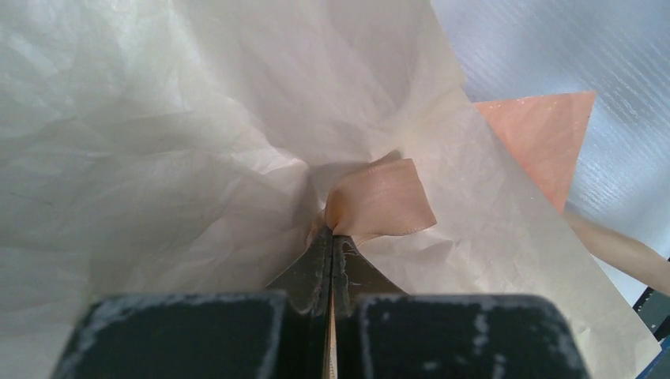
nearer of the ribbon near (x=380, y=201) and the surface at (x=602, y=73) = ribbon near (x=380, y=201)
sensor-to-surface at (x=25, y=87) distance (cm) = 11
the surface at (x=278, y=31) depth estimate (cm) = 12
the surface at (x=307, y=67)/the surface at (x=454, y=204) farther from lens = surface at (x=454, y=204)
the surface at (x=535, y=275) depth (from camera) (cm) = 17
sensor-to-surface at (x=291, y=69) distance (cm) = 13
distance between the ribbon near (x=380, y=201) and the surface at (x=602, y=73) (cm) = 16
